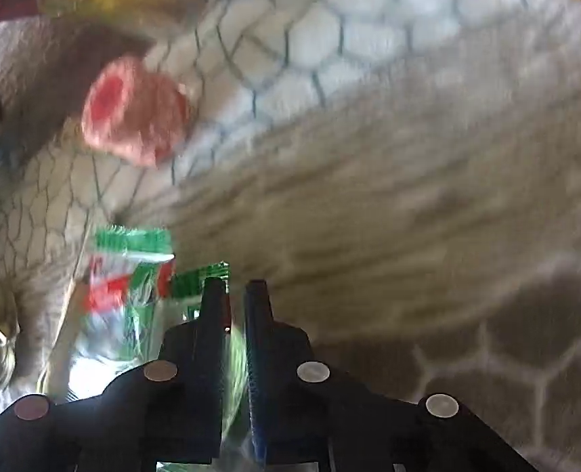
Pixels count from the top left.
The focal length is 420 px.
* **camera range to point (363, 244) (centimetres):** 14
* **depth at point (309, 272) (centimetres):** 15
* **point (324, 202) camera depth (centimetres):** 15
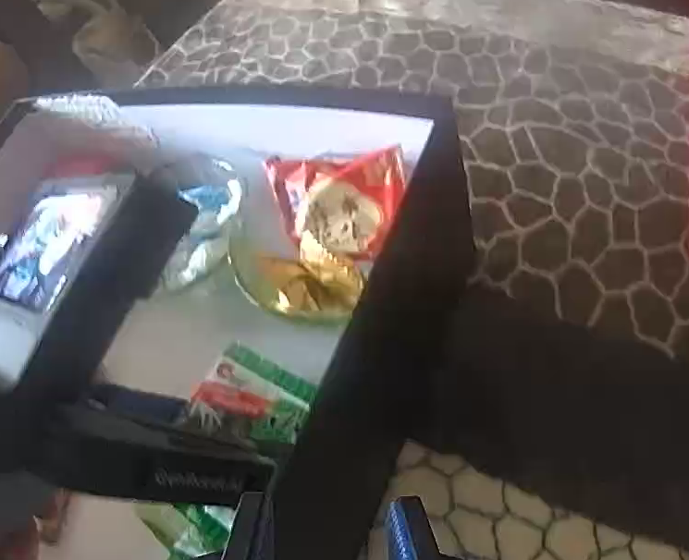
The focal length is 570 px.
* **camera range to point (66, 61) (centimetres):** 95
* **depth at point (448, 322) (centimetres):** 30
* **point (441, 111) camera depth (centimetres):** 23
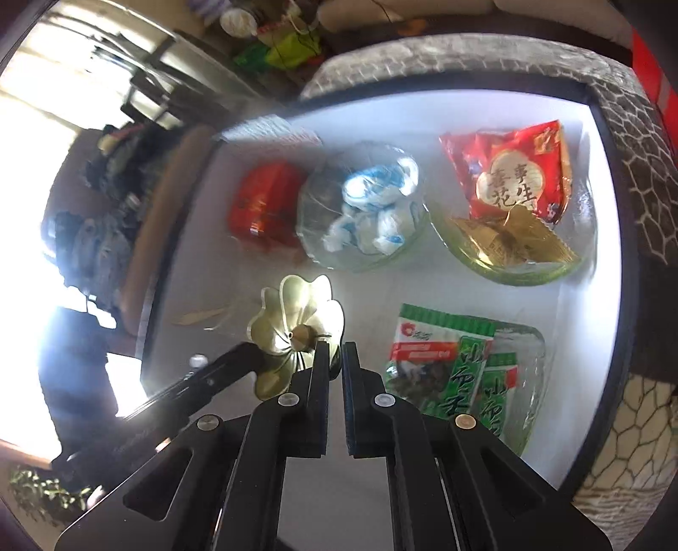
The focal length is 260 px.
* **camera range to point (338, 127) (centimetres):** 17
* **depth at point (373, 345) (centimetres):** 19
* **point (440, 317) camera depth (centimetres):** 17
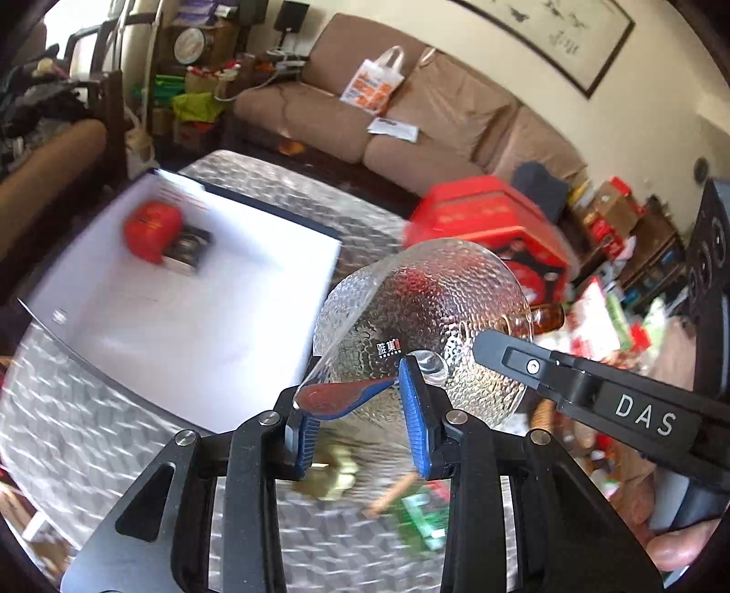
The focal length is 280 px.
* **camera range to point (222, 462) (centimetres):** 6
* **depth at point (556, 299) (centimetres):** 36
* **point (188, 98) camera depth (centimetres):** 94
